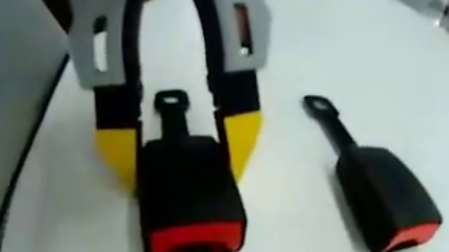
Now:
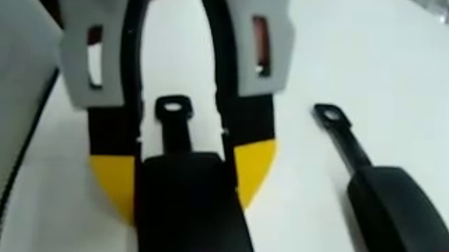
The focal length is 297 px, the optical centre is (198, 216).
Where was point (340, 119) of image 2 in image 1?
[328, 109]
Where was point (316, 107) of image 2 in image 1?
[306, 98]
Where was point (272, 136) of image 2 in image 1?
[257, 108]
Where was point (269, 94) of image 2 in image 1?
[252, 70]
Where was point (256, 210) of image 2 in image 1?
[248, 184]
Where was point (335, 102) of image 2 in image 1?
[323, 95]
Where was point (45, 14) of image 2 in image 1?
[50, 16]
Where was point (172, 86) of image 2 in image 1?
[169, 81]
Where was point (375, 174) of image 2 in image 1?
[360, 152]
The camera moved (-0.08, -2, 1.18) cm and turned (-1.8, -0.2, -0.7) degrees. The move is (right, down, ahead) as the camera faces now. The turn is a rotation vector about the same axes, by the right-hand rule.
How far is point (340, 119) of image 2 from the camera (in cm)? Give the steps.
Match in image 1: (328, 109)
Lens distortion: too large to triangulate
Estimated depth ≈ 20.9 cm
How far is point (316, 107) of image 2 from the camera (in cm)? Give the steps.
Match in image 1: (306, 98)
Lens distortion: too large to triangulate
Estimated depth ≈ 21.7 cm
